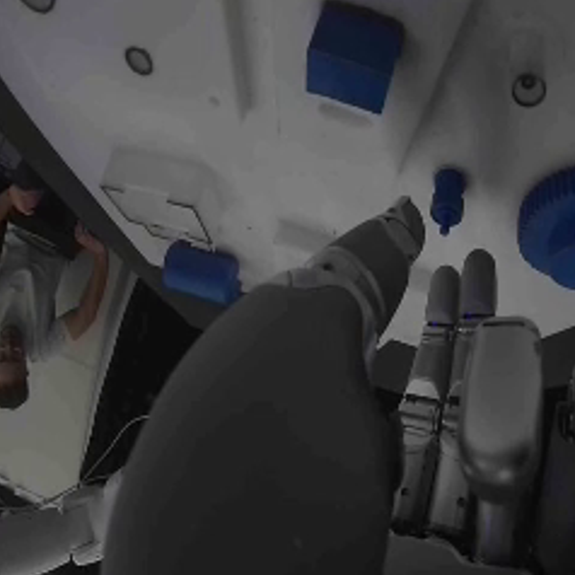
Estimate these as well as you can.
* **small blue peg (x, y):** (450, 196)
